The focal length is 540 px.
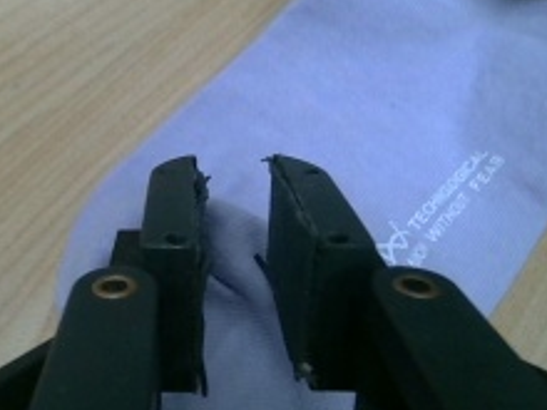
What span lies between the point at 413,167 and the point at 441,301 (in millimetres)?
60

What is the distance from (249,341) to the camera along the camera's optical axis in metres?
0.097

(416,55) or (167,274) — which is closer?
(167,274)

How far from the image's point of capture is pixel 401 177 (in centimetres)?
12.3

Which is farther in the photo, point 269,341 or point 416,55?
point 416,55

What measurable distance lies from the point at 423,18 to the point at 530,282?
73 millimetres

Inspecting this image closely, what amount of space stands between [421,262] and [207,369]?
45mm

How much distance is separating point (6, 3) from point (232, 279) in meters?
0.108

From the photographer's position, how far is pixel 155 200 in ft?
0.277

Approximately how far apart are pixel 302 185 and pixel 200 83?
0.064m

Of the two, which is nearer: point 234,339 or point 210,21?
point 234,339

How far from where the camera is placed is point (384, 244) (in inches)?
4.34

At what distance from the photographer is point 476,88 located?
14.1cm

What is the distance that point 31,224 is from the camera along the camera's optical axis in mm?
118

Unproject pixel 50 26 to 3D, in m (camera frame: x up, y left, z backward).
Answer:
(0.050, 0.062, -0.141)

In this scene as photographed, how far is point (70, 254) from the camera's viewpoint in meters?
0.114

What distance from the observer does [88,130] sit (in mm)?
130

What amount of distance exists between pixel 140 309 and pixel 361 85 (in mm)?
92

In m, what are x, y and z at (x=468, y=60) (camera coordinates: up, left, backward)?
(0.037, -0.049, -0.146)

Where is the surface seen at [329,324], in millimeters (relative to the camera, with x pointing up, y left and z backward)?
(-17, -7, -79)

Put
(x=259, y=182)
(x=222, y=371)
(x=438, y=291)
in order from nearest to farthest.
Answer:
(x=438, y=291) → (x=222, y=371) → (x=259, y=182)

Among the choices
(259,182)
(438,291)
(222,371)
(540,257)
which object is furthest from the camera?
(540,257)

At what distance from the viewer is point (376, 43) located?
0.146m
